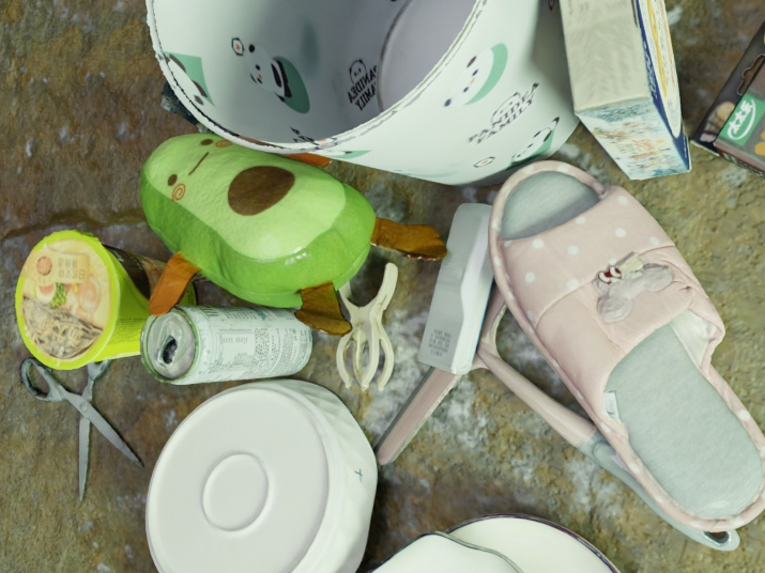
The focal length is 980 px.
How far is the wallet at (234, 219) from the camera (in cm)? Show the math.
Opposite edges: (225, 140), (225, 287)
Actual size ~ 12.6 cm
Size in pixels = 287 - 140 = 147 px
Distance = focal length * actual size / size in pixels = 980 * 12.6 / 147 = 84.0 cm
